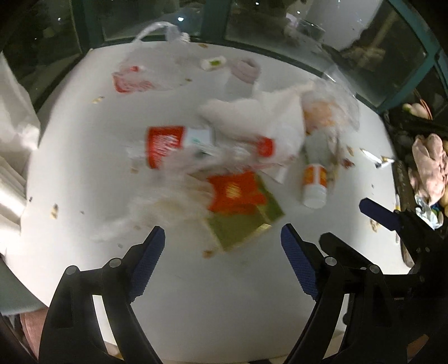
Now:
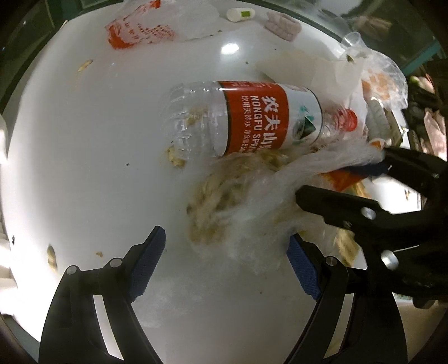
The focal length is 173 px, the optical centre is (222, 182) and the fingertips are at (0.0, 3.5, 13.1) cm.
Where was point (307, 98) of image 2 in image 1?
[202, 133]
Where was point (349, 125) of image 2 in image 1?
[264, 150]
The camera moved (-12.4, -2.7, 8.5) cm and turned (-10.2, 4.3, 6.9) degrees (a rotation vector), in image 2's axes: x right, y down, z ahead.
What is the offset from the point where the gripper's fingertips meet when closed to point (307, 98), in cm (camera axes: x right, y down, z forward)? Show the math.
In image 1: (202, 133)
Lens distortion: too large to triangulate
Depth ≈ 12.1 cm
Right of the camera ≈ 7.2 cm
Down from the camera ≈ -7.1 cm
From the fingertips = (right, down, depth) - fingertips = (7.2, -7.1, 12.1) - (0.0, 3.5, 13.1) = (7.2, -10.6, -1.0) cm
Between the fingers? no
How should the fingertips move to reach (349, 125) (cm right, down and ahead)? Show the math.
In image 1: (264, 150)
Lens distortion: too large to triangulate
Depth ≈ 16.0 cm
Right of the camera ≈ 15.5 cm
Down from the camera ≈ -7.0 cm
From the fingertips = (right, down, depth) - fingertips = (15.5, -7.0, 16.0) - (0.0, 3.5, 13.1) = (15.5, -10.5, 2.9) cm
Between the fingers? no
